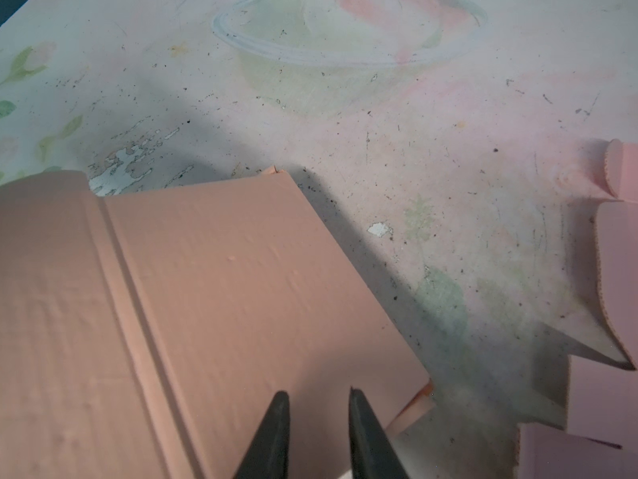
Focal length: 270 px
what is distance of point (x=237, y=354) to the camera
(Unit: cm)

I'd say 10.3 centimeters.

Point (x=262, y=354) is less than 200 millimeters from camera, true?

yep

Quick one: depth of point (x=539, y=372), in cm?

I'd say 15.9 centimeters.

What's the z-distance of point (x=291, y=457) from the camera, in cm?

Somewhere near 9.0 centimeters.

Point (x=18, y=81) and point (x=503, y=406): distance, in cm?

56.1 centimeters

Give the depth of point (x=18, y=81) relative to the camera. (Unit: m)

Estimated at 0.324 meters.

